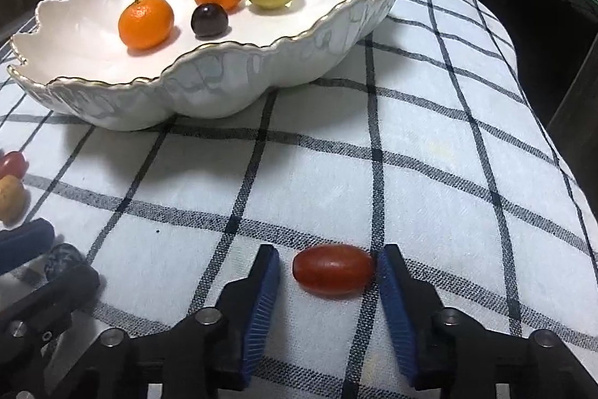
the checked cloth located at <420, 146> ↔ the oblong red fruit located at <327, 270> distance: 8cm
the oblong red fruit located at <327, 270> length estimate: 3cm
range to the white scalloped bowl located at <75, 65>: 19cm
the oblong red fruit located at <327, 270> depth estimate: 11cm
